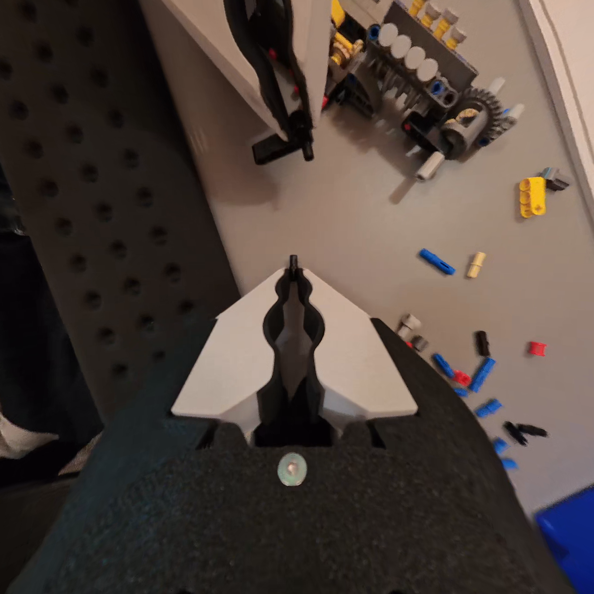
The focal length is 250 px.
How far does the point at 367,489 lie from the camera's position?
4.7cm

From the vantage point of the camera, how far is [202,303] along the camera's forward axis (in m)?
0.14

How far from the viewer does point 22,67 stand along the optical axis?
0.431 feet

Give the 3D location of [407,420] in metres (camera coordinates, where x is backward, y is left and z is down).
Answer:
(-0.062, -0.028, 0.031)

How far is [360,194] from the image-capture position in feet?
0.51

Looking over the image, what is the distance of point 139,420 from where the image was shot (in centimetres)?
6.2

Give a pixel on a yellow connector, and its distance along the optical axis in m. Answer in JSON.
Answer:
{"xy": [532, 197], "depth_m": 0.149}

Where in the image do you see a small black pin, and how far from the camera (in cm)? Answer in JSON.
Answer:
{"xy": [292, 261], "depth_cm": 15.3}

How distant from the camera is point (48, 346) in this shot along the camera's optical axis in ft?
0.72

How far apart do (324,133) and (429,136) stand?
60 millimetres

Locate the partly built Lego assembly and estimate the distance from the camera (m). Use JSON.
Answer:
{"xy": [428, 87], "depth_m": 0.123}

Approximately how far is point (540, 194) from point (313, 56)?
15.3 cm

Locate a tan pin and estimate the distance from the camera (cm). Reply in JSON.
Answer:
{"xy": [475, 264], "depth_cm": 15.4}

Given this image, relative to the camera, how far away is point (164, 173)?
0.447 ft

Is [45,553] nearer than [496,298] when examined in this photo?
Yes

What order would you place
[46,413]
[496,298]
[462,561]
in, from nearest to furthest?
1. [462,561]
2. [496,298]
3. [46,413]

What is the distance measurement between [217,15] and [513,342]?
0.22 meters

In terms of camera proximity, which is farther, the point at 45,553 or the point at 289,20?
the point at 289,20

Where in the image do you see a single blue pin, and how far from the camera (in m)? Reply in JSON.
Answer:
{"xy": [437, 261], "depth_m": 0.154}

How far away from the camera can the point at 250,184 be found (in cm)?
15.6

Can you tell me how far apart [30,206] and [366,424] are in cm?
19.7

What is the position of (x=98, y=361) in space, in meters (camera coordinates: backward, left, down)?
(-0.141, 0.112, 0.037)
